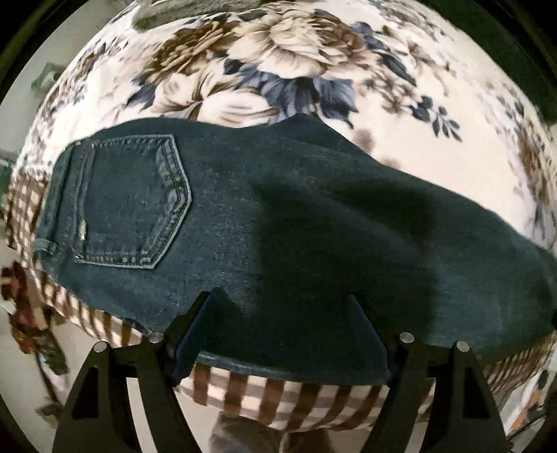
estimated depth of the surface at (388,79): 15.9 centimetres
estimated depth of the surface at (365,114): 15.5 centimetres
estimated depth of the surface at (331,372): 10.0 centimetres
